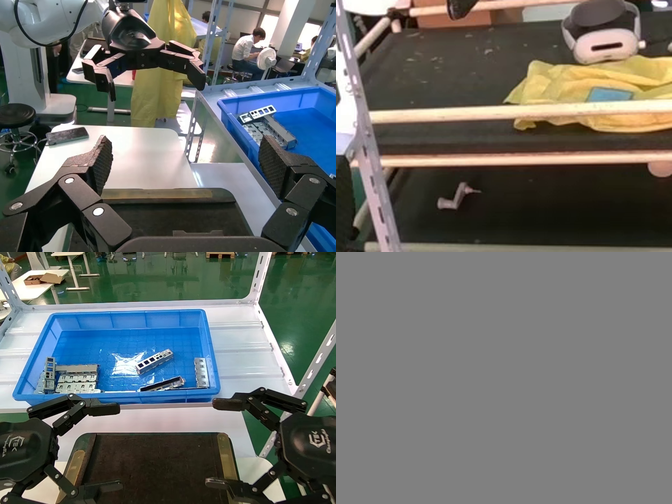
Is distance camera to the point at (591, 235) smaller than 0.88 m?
No.
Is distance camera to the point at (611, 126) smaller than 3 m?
Yes.
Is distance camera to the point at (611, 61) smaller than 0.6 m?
No.
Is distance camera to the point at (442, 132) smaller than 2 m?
Yes.
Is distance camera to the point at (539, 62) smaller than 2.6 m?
Yes.
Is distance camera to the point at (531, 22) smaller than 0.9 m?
No.
